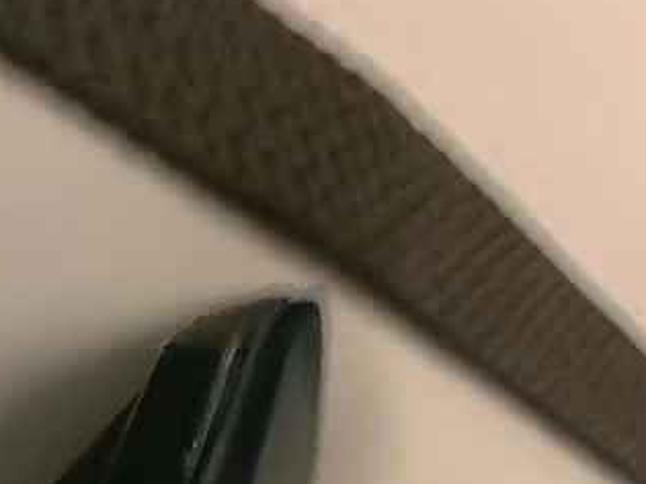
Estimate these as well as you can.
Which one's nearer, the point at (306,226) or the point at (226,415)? the point at (226,415)
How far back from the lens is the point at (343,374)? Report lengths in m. 0.103 m
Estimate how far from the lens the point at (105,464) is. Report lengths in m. 0.063 m
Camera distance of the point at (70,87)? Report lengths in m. 0.087 m
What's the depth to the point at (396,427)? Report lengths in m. 0.107 m
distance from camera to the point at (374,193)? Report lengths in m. 0.112 m
